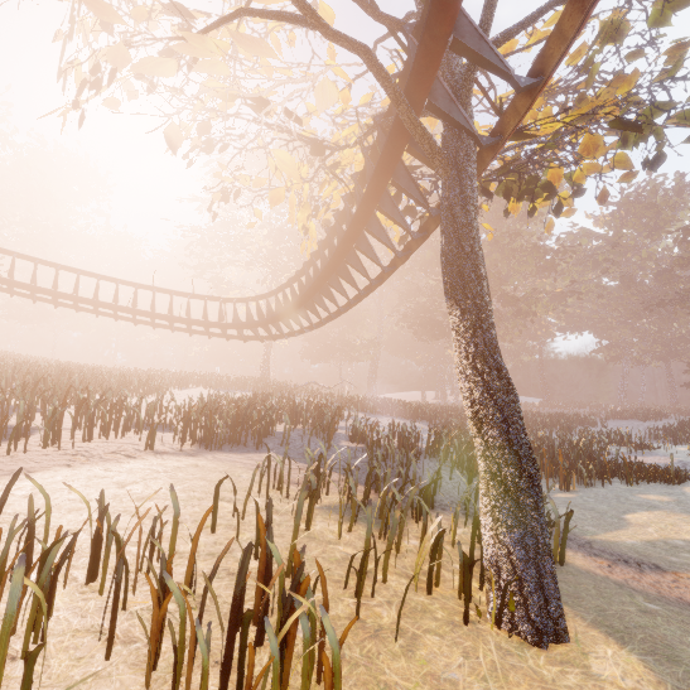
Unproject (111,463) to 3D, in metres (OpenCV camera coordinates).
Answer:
(-4.94, 2.51, 8.30)

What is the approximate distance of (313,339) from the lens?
49.0 meters

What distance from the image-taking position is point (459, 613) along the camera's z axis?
481 cm

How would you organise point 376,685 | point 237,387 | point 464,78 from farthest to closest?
point 237,387
point 464,78
point 376,685

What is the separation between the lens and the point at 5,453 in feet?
26.1

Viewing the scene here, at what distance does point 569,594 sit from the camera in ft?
18.7

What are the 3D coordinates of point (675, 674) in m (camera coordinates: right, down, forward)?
(3.41, 3.41, 4.25)

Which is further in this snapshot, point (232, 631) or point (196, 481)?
point (196, 481)

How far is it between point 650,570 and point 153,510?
8328mm

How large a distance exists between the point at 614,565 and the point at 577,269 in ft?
179

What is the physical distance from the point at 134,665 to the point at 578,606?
537 cm

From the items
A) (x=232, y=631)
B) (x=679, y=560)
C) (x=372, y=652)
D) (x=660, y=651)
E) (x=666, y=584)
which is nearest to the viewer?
(x=232, y=631)

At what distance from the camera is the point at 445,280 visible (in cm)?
572

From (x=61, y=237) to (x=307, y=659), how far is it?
66.7 meters

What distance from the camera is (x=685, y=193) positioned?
206 ft

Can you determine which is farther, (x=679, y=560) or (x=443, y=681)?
(x=679, y=560)

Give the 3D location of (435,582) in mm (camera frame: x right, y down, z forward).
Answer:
(1192, 3141, 5333)

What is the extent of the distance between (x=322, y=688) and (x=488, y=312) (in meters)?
4.50

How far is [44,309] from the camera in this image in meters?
50.3

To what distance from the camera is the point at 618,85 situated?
413 inches

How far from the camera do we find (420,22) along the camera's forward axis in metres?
6.21

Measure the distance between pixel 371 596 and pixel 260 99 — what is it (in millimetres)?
8935

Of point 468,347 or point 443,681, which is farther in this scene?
point 468,347
